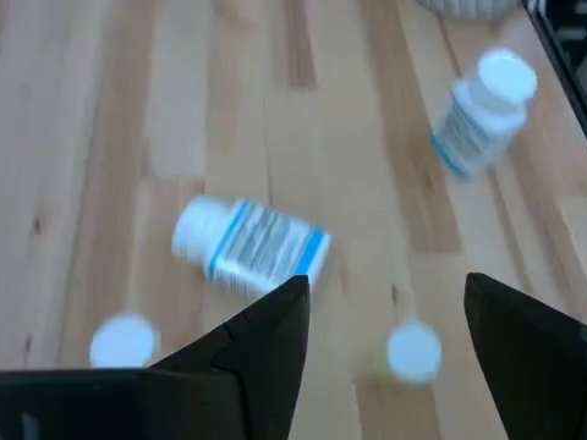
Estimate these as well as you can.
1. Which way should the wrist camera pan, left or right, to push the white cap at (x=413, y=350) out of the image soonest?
left
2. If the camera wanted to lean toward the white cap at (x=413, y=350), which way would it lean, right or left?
right
